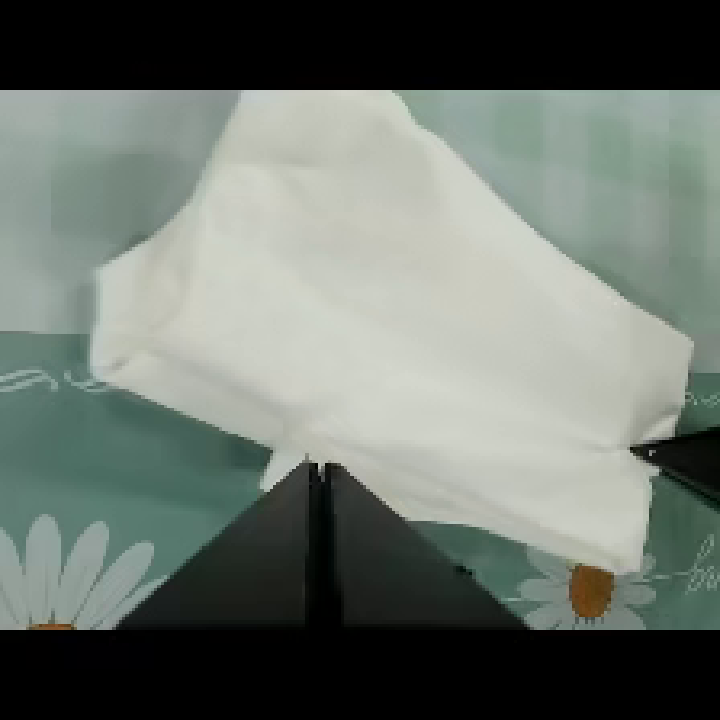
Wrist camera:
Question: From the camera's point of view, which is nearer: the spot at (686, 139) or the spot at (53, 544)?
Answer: The spot at (53, 544)

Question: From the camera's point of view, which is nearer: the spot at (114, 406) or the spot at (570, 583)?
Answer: The spot at (114, 406)

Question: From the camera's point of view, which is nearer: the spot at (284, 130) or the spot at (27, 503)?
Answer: The spot at (27, 503)

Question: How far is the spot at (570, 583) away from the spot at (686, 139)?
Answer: 30.5 centimetres

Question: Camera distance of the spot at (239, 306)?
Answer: 33.4 centimetres

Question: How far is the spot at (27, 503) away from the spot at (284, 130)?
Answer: 19.3 centimetres

